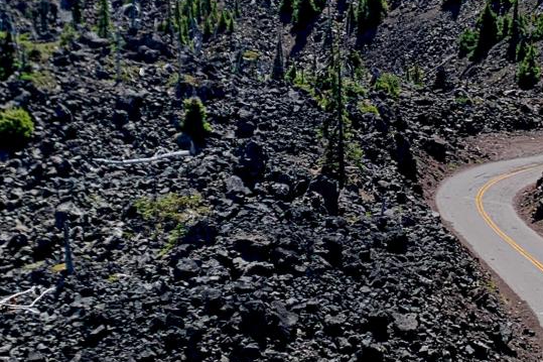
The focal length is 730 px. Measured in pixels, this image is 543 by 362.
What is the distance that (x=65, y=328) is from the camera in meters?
22.3

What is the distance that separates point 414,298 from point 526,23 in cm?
5600

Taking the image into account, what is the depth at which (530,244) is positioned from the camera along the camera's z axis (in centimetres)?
3474

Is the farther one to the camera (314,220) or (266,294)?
(314,220)

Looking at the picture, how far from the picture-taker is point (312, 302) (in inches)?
886

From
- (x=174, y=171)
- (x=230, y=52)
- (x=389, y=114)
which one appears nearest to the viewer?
(x=174, y=171)

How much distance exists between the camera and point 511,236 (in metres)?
35.6

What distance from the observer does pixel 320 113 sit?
44.4 meters

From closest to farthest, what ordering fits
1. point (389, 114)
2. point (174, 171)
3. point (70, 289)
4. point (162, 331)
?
1. point (162, 331)
2. point (70, 289)
3. point (174, 171)
4. point (389, 114)

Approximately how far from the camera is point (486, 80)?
218 feet

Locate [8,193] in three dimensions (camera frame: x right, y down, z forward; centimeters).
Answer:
(-1156, 49, 3341)

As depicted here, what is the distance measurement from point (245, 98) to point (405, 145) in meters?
11.1

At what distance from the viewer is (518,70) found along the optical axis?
63.9 metres

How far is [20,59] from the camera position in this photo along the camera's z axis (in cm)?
4722

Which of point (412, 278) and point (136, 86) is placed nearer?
point (412, 278)

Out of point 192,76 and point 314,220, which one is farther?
point 192,76

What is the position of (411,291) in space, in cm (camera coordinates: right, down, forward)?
(472, 372, 2469)

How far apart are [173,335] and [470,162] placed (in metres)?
32.6

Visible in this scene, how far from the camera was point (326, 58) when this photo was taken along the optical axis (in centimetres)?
6968

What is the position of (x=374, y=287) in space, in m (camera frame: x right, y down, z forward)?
(3.46, 3.57, 24.70)

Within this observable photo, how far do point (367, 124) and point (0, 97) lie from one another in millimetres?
20611

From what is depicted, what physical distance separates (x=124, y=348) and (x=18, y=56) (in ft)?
104

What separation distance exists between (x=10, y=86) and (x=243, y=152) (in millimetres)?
15307
